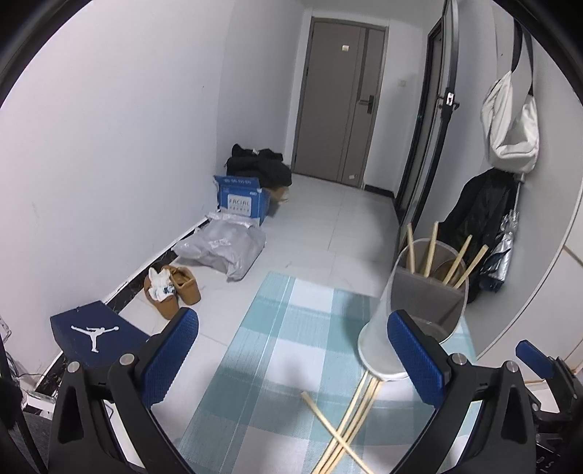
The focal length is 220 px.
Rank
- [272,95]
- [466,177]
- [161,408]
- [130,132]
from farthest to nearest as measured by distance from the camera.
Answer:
[272,95], [466,177], [130,132], [161,408]

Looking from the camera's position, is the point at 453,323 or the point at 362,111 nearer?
the point at 453,323

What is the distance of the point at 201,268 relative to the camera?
3.415ft

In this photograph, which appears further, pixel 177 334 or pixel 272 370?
pixel 272 370

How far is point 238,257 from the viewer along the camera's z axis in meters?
0.955

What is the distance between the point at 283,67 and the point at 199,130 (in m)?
1.346

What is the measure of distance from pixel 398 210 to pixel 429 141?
0.847 meters

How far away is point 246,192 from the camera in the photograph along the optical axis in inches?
50.82

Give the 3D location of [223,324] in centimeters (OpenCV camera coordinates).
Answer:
(-25.6, 28.8, 79.9)

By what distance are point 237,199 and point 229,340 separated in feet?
2.842

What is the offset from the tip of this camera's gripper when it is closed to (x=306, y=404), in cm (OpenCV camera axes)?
(2.1, 16.4, 10.6)

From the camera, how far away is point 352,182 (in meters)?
2.470

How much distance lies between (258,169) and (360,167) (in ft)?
5.159

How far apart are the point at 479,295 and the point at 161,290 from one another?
1095mm

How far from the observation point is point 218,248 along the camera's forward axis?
37.43 inches

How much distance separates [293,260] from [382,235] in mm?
771

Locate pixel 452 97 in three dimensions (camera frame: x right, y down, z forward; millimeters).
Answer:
(714, -667, 619)

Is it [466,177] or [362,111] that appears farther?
[362,111]

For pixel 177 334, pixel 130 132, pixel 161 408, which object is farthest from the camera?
pixel 130 132

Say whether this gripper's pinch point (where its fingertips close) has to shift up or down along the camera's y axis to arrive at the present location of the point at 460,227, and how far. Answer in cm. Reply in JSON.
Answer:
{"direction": "up", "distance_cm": 9.3}

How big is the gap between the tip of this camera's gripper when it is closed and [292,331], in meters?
0.222

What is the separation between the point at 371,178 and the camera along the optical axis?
2372 millimetres

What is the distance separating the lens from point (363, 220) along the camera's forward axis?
173.5 cm

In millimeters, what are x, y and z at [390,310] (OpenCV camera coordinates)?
(113, 70, 232)

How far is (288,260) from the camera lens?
3.892ft

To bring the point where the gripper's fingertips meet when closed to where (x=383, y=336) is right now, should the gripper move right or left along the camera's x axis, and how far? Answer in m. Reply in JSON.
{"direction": "right", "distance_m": 0.114}

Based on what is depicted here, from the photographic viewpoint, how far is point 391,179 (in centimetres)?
229.0
